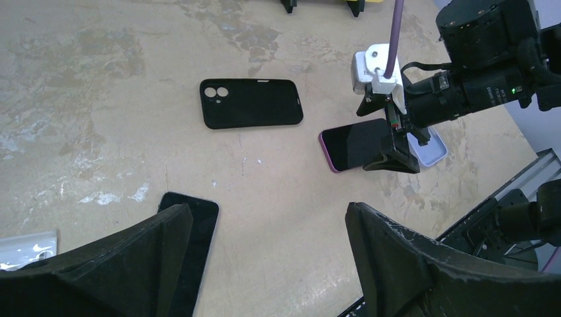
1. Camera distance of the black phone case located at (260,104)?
About 0.428 m.
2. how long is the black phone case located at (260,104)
About 0.151 m.
